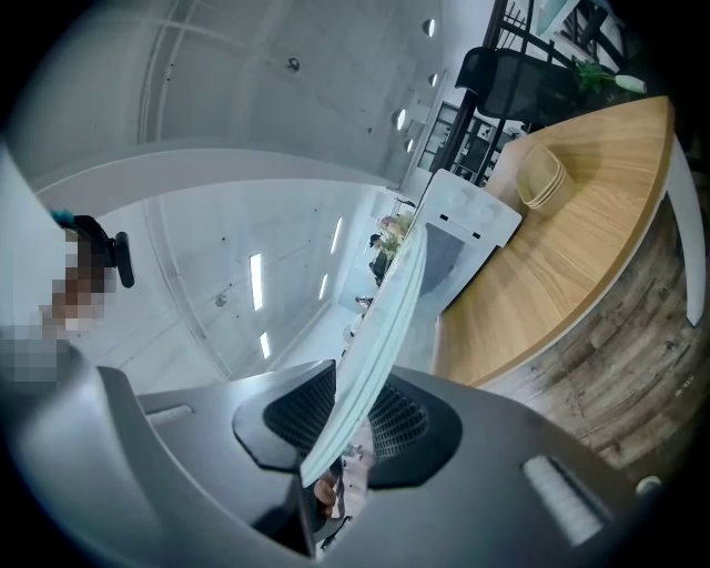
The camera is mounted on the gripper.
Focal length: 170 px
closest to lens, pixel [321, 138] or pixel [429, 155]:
pixel [321, 138]
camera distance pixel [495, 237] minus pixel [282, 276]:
-3.68 m
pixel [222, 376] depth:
3.14 m
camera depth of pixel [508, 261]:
0.32 m
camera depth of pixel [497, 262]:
0.36 m
